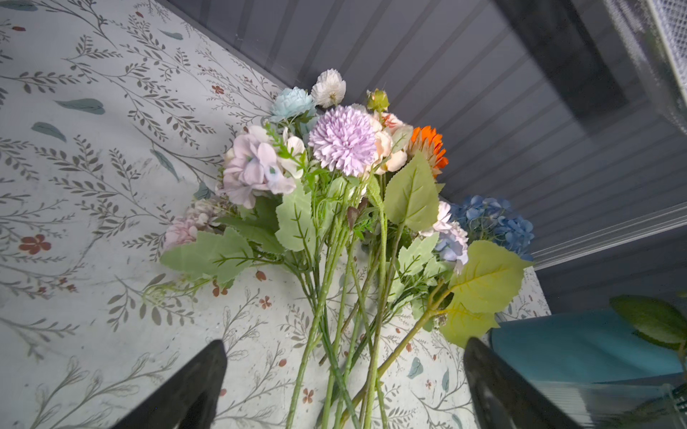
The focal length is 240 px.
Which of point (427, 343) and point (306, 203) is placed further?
point (427, 343)

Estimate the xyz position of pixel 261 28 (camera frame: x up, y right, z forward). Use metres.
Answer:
(0.287, -0.137, 0.396)

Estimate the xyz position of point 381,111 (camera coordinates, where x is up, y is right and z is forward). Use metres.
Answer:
(0.129, 0.051, 0.322)

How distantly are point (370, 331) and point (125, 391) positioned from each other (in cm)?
20.7

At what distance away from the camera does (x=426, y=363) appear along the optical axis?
1.097 feet

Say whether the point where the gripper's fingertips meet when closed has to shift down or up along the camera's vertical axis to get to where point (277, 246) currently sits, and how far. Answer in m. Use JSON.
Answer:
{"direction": "up", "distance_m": 0.027}

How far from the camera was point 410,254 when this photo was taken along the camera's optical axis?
0.308 m

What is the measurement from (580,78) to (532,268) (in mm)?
525

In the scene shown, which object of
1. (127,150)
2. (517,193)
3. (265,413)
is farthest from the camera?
(517,193)

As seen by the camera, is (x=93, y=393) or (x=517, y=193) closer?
(x=93, y=393)

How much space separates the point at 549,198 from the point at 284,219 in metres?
0.703

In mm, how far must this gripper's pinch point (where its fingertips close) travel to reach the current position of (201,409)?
50

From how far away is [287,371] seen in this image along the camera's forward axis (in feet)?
0.759

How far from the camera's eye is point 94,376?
0.163 metres

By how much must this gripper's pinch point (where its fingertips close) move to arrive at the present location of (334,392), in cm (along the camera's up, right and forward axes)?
(-11.3, -0.8, 14.2)

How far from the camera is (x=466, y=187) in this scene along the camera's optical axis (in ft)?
2.006

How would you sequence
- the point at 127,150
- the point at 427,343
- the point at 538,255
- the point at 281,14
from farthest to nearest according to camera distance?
1. the point at 538,255
2. the point at 281,14
3. the point at 427,343
4. the point at 127,150

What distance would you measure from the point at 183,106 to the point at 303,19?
229 millimetres

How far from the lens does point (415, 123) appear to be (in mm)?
495

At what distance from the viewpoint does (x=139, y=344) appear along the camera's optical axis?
0.182m

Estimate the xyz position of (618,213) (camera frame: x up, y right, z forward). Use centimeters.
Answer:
(0.3, 70.7, 61.8)

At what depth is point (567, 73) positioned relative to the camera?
1.308 ft

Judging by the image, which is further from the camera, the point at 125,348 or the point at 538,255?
the point at 538,255

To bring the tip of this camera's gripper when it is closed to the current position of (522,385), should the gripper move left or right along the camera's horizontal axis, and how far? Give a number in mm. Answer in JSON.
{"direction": "right", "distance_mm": 52}

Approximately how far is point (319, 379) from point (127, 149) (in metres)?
0.287

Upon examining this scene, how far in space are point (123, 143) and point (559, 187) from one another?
2.655ft

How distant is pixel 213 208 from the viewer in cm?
20.9
